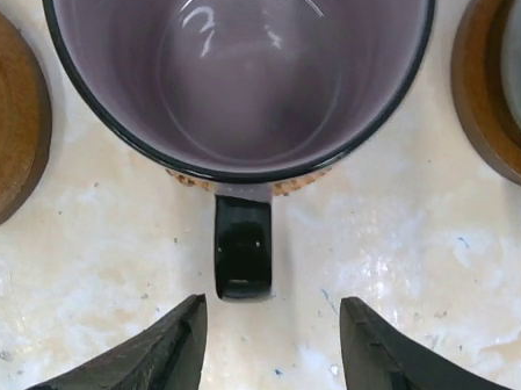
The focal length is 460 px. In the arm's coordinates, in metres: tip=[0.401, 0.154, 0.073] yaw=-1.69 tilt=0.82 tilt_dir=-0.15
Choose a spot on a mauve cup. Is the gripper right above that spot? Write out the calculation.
Mauve cup: pixel (245, 77)
Going straight down, the gripper lands at: (271, 285)
Gap right in the picture ~ -0.011 m
Gap up in the picture ~ 0.087 m
Picture right, in the arm's axes = (cos(yaw), sin(yaw)) = (cos(-1.69), sin(-1.69)) = (-0.119, -0.993)
Picture up, in the arm's axes = (-sin(yaw), cos(yaw)) = (0.993, -0.119)
Move = gap right * picture right + gap up * picture up = -0.011 * (-0.119, -0.993) + 0.087 * (0.993, -0.119) = (0.088, 0.001) m
Goal = tip + move = (0.401, 0.154) + (0.088, 0.001) = (0.489, 0.155) m
Distance to move = sqrt(0.088**2 + 0.001**2) = 0.088 m
Lined up (within 0.02 m)? 0.088 >= 0.02, so no
